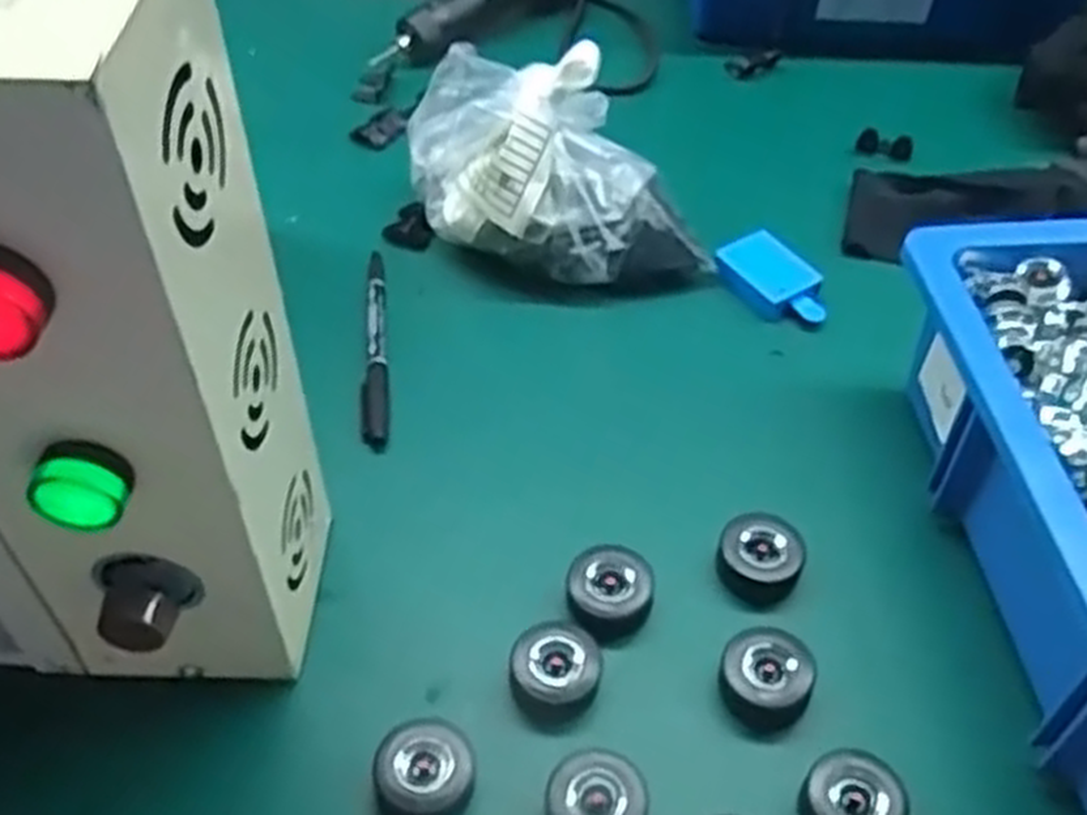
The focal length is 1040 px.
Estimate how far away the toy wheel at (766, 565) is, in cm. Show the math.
Opposite edges: (761, 512), (761, 607)
True span ≈ 4.3 cm
Span in the image = 607 - 512 = 95 px
Distance = focal length · true span / span in the image = 1040 · 4.3 / 95 = 47.1 cm
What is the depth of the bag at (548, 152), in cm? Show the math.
Opposite edges: (451, 46), (713, 268)
True span ≈ 19.4 cm
Span in the image = √((713 - 451)² + (268 - 46)²) = 343 px
Distance = focal length · true span / span in the image = 1040 · 19.4 / 343 = 58.8 cm
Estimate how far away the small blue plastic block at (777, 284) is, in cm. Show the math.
Opposite edges: (726, 244), (822, 323)
True span ≈ 7.1 cm
Span in the image = √((822 - 726)² + (323 - 244)²) = 124 px
Distance = focal length · true span / span in the image = 1040 · 7.1 / 124 = 59.5 cm
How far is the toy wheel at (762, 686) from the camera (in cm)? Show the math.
Opposite edges: (767, 627), (767, 732)
True span ≈ 4.4 cm
Span in the image = 732 - 627 = 105 px
Distance = focal length · true span / span in the image = 1040 · 4.4 / 105 = 43.6 cm
